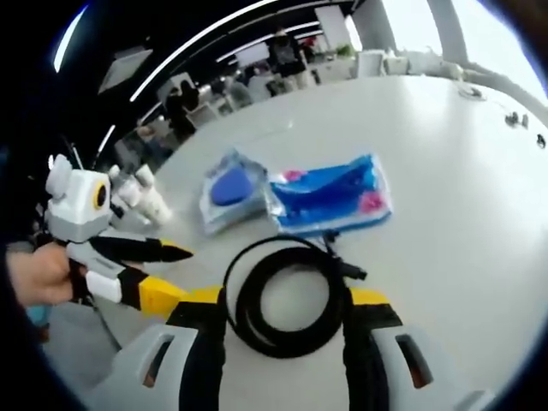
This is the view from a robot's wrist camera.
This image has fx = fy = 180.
Distance between the spot at (413, 249) and the spot at (311, 248) please
a) 20 cm b) 10 cm
b) 10 cm
Could you estimate how far the spot at (411, 189) is from the camera?
a) 11 cm b) 18 cm
b) 18 cm
How far does the spot at (311, 248) lie from the point of view of this shot?
a) 8 cm b) 17 cm
b) 17 cm
10 cm: is the spot at (256, 253) farther than that from the camera?
a) Yes b) No
a) Yes
Find the distance between the spot at (428, 265) and the camera.
a) 43 cm b) 23 cm c) 82 cm d) 12 cm
d) 12 cm
Next: the spot at (413, 249) or the spot at (162, 189), which is closer to the camera?
a) the spot at (413, 249) b) the spot at (162, 189)
a) the spot at (413, 249)
